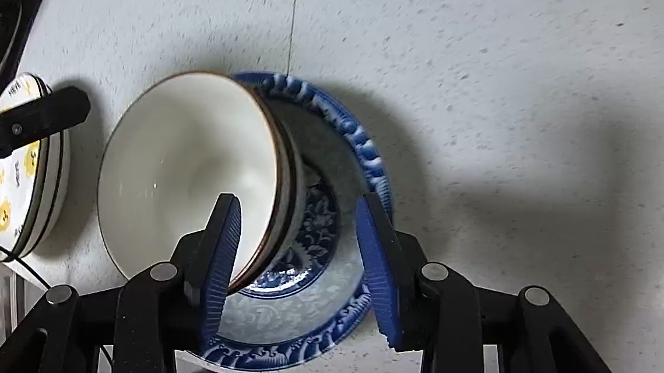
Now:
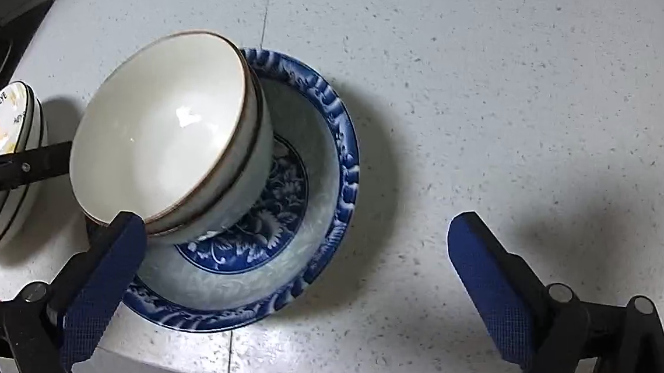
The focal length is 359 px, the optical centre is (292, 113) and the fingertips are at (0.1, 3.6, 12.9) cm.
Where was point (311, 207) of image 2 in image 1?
[342, 246]
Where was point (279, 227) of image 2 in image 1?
[309, 260]
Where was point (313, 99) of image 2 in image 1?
[347, 141]
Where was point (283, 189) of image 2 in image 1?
[314, 221]
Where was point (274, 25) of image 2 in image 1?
[304, 12]
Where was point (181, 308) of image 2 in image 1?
[220, 340]
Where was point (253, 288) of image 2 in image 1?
[284, 320]
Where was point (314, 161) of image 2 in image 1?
[346, 199]
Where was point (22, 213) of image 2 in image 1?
[58, 203]
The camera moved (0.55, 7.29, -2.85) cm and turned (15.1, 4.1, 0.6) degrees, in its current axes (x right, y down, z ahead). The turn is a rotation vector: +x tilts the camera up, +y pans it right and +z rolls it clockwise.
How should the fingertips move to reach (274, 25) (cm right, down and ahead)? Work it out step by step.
Same point in image 1: (304, 12)
Lens distortion: small
Without the rotation = (304, 12) rotated by (-15.1, -4.1, -0.6) degrees = (278, 109)
Disparity in y = 109 − 25 = 84 px
Pixels from centre = 109 − 113 = -4 px
Depth = (focal length × move down − pixels from centre × move ahead) ÷ disparity = (359 × 7.29 − (-4) × (-2.85)) ÷ 84 = (2617.11 − 11.4) ÷ 84 = 2605.71 ÷ 84 = 31.0 cm
Right of the camera ≈ -1.6 cm
Down from the camera ≈ -7.8 cm
Offset = (right, down, depth) − fingertips = (-1.6, -7.8, 31.0) − (0.1, 3.6, 12.9) = (-1.7, -11.4, 18.1) cm
Would the fingertips close on that exact spot? no
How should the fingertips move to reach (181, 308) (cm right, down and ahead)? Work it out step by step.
Same point in image 1: (220, 340)
Lens distortion: too large to triangulate
Depth ≈ 15.1 cm
Right of the camera ≈ -5.4 cm
Down from the camera ≈ 9.6 cm
Offset = (right, down, depth) − fingertips = (-5.4, 9.6, 15.1) − (0.1, 3.6, 12.9) = (-5.5, 6.0, 2.2) cm
Would the fingertips close on that exact spot? no
